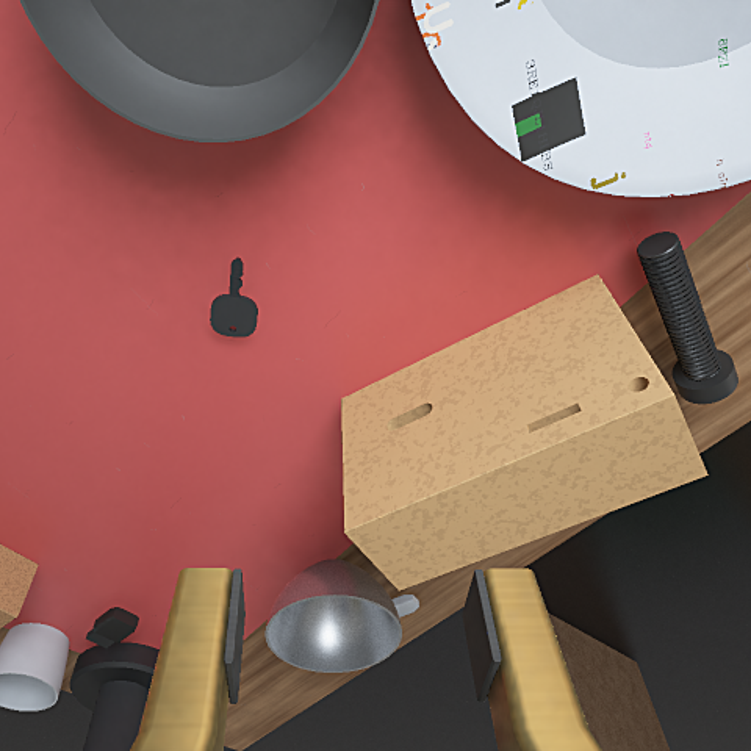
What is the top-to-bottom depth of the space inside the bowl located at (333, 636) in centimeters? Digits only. 5
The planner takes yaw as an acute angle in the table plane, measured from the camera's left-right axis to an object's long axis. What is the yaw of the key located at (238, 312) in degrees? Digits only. 80
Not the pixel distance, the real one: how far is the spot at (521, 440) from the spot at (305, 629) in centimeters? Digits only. 28
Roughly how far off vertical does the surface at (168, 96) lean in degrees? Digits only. 29
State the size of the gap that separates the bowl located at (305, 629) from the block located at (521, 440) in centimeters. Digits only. 8
